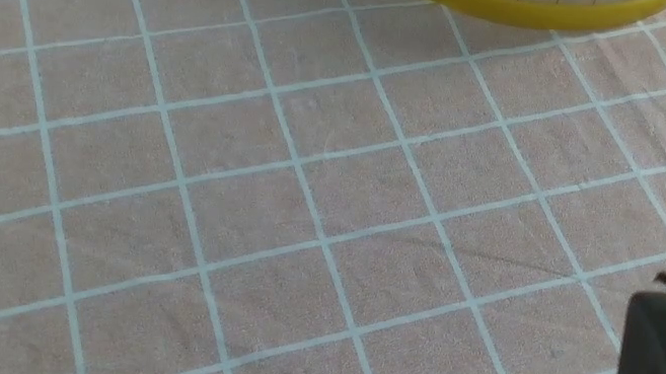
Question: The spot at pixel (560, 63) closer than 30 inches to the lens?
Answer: yep

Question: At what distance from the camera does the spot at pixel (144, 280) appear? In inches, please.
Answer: about 14 inches

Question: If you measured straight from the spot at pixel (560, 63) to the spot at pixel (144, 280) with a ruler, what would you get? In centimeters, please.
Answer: about 23 centimeters

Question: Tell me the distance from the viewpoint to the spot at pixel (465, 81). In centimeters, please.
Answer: about 44 centimeters

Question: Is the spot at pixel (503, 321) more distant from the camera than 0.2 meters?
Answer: yep

